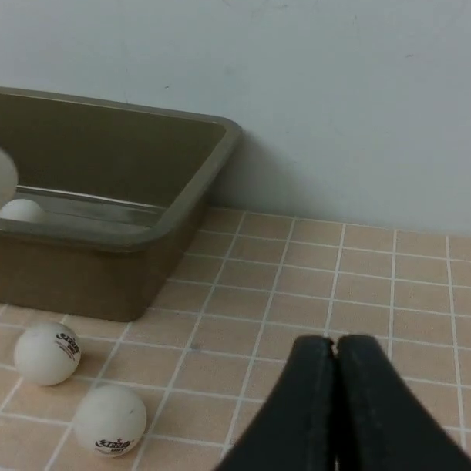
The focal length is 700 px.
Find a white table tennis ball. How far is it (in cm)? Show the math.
Location: (110, 414)
Endpoints: (79, 404), (142, 435)
Size in the image = sqrt((142 - 79)^2 + (435 - 404)^2) = 70 px
Physical size: about 4.0 cm
Depth = focal length * physical size / size in the image = 700 * 4.0 / 70 = 40.0 cm
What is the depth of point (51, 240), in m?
0.46
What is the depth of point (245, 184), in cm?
67.4
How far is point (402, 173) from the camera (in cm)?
63.9
